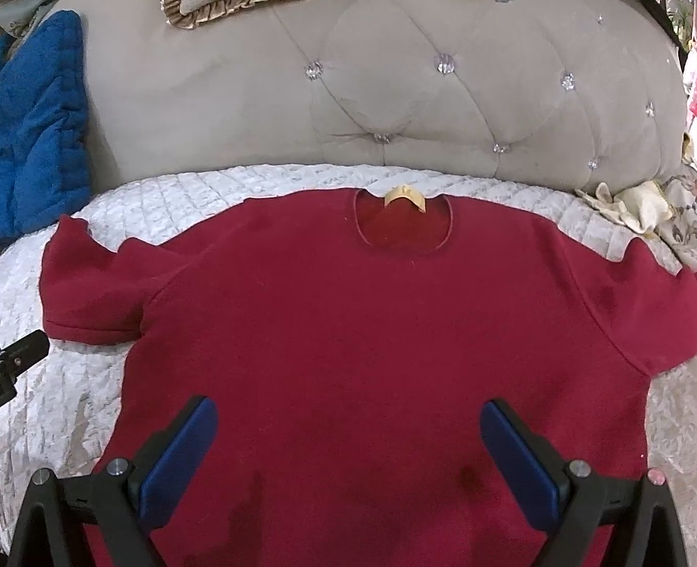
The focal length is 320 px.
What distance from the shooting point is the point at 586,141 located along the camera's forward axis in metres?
0.304

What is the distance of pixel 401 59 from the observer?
295 millimetres

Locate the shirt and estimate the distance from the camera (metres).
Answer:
[376,337], 0.189 metres

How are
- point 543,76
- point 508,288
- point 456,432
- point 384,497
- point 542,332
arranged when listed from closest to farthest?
point 384,497 → point 456,432 → point 542,332 → point 508,288 → point 543,76

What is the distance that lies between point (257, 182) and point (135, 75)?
31.7 centimetres

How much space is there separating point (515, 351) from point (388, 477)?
111 mm

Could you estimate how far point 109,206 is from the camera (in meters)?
0.378

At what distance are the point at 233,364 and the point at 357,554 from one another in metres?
0.123

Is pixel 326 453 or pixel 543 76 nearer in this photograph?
pixel 326 453

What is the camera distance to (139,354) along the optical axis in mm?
170

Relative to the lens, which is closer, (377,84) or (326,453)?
(326,453)

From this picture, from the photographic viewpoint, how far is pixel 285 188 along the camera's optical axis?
34.4cm

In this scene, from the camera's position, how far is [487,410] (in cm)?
9.9

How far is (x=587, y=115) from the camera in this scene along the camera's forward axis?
0.910ft

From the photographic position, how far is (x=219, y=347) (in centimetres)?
17.5

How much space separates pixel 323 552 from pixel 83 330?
0.236 metres

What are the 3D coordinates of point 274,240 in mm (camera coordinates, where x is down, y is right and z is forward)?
(-36, -60, 252)

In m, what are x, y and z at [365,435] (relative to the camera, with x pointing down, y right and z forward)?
(0.077, 0.009, 0.148)
